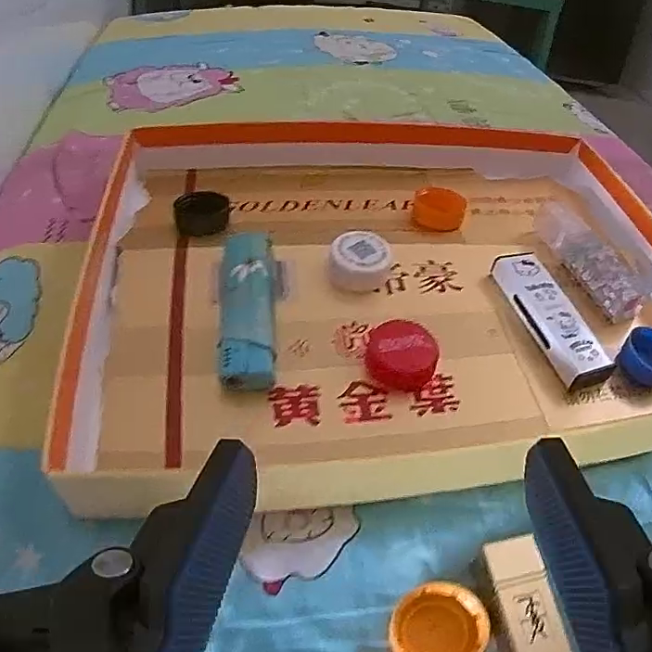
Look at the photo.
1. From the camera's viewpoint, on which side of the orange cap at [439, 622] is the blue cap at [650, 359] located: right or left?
right
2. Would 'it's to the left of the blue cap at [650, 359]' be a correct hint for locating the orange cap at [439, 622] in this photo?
yes
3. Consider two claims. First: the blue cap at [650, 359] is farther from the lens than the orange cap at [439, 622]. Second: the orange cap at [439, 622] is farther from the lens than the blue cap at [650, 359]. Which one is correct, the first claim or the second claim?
the first claim
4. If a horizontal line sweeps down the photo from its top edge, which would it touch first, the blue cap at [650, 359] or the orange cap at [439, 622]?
the blue cap
